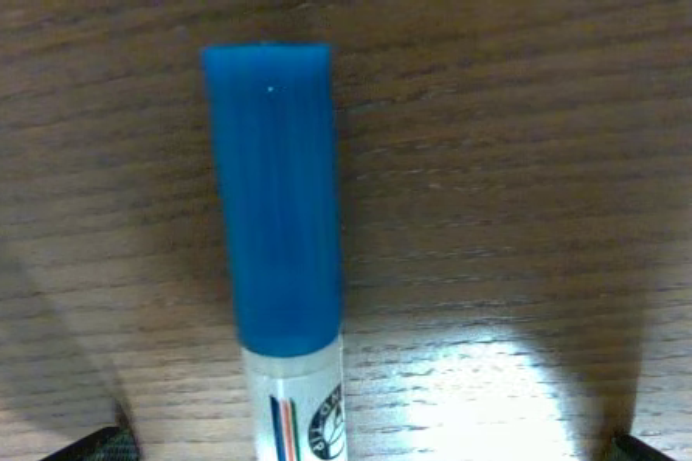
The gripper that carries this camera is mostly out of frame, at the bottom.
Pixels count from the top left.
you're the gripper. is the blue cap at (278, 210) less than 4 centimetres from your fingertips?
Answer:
no
